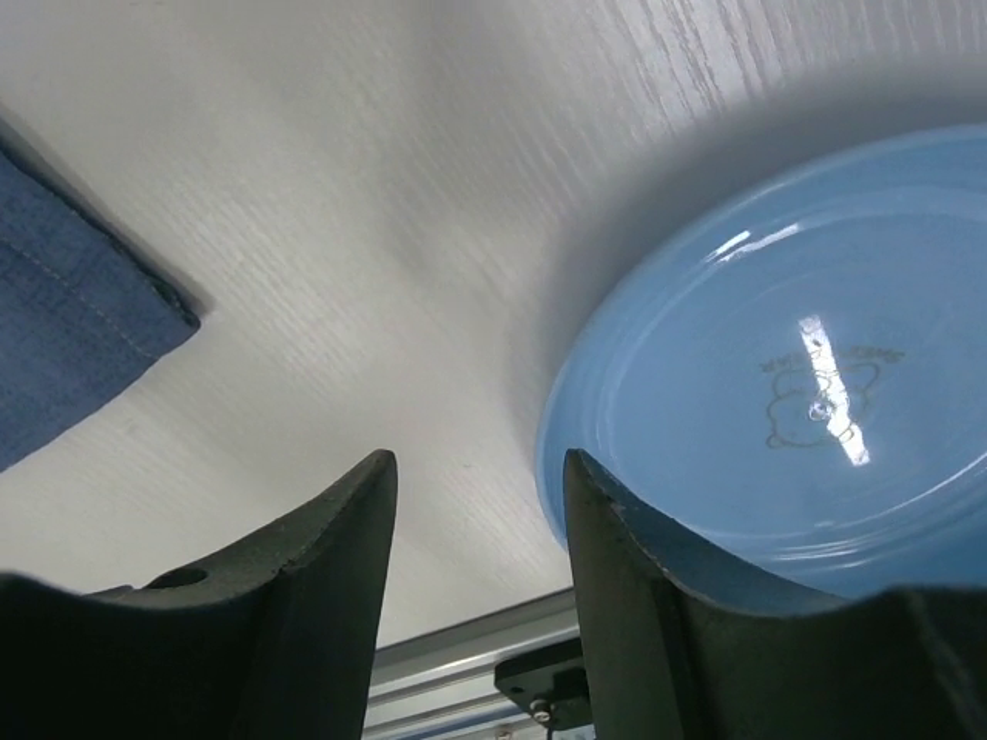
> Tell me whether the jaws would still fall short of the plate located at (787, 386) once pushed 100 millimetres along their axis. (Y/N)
N.
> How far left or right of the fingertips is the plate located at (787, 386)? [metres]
right: 0.103
